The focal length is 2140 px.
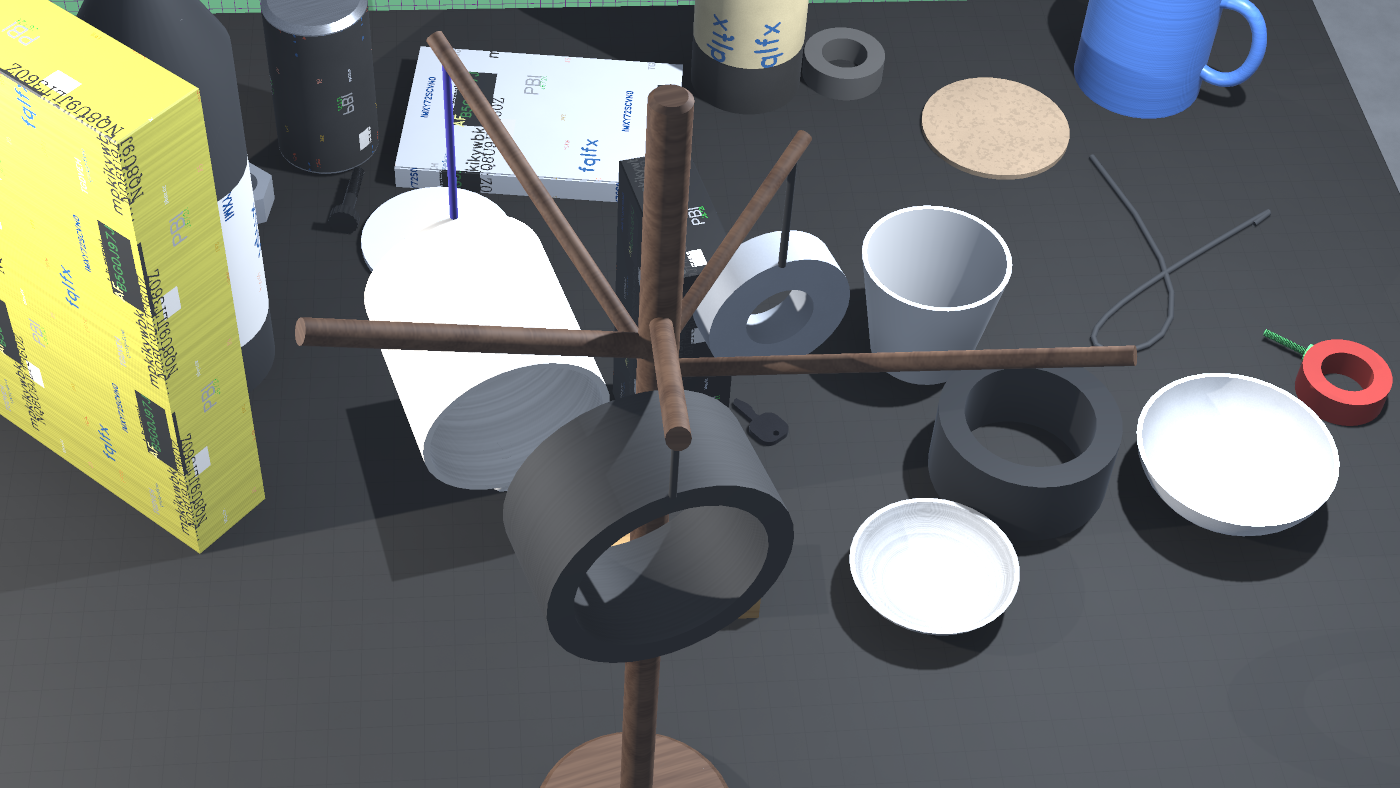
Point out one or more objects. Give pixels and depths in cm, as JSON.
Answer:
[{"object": "coaster", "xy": [995, 128], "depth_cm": 146.0}]

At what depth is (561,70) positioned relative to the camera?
4.785 ft

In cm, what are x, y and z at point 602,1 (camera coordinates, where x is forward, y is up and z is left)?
(183.3, 33.7, 8.4)

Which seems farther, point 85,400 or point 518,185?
point 518,185

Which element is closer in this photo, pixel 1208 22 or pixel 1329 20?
pixel 1208 22

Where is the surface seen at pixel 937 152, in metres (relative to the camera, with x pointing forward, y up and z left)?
(1.444, 0.163, -0.160)

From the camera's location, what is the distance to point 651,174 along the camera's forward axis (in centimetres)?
74.8

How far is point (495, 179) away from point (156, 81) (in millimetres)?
412

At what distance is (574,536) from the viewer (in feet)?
2.44

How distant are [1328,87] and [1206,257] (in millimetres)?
212

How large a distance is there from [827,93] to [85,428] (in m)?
0.57

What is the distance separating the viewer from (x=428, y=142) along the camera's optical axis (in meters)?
1.40

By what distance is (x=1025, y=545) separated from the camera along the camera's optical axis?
1.22 m

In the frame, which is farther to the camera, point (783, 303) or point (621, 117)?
point (621, 117)

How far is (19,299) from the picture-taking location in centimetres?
113.5

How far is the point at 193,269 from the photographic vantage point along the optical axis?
3.472 ft

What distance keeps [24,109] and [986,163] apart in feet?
2.20

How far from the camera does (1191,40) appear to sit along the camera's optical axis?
1.44 metres
